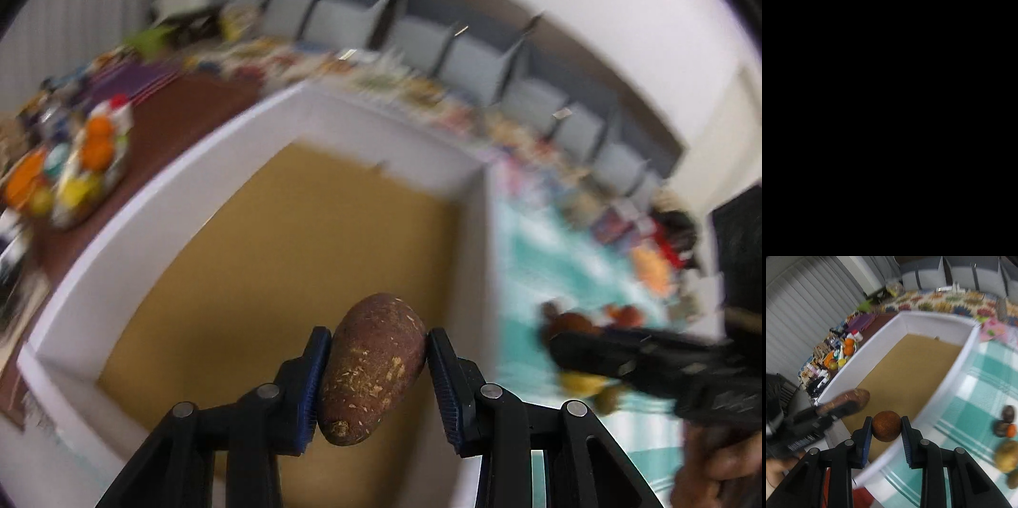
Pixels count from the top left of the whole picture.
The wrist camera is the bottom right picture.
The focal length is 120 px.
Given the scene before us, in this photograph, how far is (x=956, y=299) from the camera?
65.4cm

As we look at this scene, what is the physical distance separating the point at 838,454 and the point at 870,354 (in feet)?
1.28

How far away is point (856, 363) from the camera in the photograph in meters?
0.40

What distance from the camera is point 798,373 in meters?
1.01

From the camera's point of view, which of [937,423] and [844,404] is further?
[937,423]

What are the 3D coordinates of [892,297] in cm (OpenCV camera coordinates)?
(2.1, -104.6, 120.8)

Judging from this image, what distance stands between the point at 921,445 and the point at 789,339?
2993mm

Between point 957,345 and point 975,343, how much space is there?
0.12m

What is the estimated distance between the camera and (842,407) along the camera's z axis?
154 mm

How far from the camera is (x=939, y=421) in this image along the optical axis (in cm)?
25.6

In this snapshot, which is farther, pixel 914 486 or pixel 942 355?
pixel 942 355

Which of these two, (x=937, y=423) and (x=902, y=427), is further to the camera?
(x=937, y=423)

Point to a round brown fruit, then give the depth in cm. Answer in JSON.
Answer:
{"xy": [886, 426], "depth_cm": 10.4}

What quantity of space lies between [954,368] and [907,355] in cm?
23.3

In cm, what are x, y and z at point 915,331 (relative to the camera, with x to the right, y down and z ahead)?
(9.6, -21.0, 45.3)

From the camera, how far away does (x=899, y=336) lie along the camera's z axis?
473 mm

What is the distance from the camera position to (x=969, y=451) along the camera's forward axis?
185mm

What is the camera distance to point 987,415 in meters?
0.21
